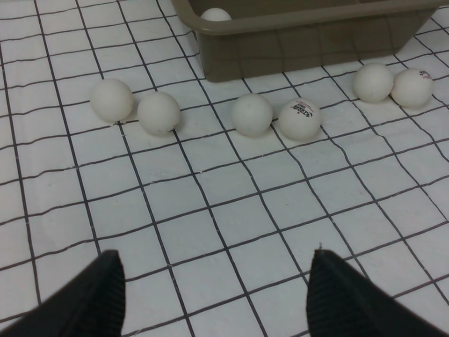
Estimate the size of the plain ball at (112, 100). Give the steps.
Actual size ≈ 4.1 cm
Edges: (96, 84), (127, 115)
Size in the image = √((127 - 96)² + (115 - 84)²) = 44 px
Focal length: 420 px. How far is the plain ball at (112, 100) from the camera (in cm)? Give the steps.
Depth = focal length × actual size / size in the image = 420 × 4.1 / 44 = 39.1 cm
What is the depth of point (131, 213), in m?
0.36
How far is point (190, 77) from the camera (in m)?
0.47
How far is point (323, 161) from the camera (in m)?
0.41
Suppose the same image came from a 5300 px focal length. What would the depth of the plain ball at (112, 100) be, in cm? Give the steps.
Depth = focal length × actual size / size in the image = 5300 × 4.1 / 44 = 493.9 cm
